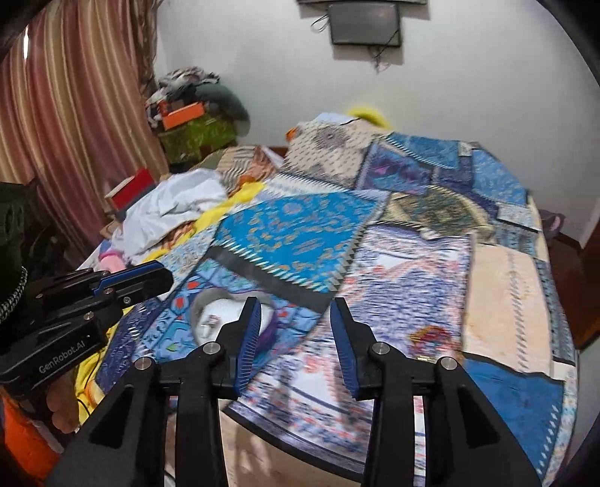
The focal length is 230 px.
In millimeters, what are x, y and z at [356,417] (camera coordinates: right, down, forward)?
(50, 133, 140)

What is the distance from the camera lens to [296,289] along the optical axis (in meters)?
0.295

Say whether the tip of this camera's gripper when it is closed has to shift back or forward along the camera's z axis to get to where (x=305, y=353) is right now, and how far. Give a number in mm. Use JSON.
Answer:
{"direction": "forward", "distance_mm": 65}

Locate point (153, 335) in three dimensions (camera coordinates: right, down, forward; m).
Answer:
(-0.191, 0.120, 0.259)

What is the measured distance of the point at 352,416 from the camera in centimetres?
14.2

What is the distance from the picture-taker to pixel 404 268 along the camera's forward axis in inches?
10.52

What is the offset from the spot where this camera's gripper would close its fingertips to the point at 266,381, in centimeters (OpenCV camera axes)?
(-2.3, 7.9, 4.5)

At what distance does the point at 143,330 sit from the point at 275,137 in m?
1.658

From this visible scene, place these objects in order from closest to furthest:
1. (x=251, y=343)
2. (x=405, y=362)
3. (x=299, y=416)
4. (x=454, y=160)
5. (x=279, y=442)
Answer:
(x=405, y=362), (x=251, y=343), (x=279, y=442), (x=299, y=416), (x=454, y=160)

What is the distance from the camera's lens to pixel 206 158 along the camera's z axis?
1.165 m

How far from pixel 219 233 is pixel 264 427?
1.009 ft

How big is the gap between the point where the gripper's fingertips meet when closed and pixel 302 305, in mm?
151

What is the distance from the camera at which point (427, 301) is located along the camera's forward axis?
8.01 inches

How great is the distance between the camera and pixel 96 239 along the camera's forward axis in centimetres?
124.9

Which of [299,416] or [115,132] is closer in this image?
[299,416]

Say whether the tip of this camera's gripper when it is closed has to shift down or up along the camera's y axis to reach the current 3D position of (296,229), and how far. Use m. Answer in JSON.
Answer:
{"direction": "up", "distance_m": 0.065}

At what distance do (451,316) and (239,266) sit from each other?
279mm

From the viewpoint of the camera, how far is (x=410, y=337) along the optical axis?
0.183 m

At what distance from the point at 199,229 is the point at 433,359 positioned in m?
0.504

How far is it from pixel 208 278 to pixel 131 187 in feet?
3.383

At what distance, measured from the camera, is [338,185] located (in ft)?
1.827

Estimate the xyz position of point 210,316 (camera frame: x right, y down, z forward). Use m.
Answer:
(-0.095, 0.079, 0.248)

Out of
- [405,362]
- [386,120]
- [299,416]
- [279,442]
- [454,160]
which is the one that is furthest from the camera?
[386,120]

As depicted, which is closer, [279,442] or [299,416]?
[279,442]

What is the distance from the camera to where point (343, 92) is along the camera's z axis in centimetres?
118.0

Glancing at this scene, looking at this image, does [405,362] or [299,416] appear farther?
[299,416]

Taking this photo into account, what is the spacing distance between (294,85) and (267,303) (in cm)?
152.9
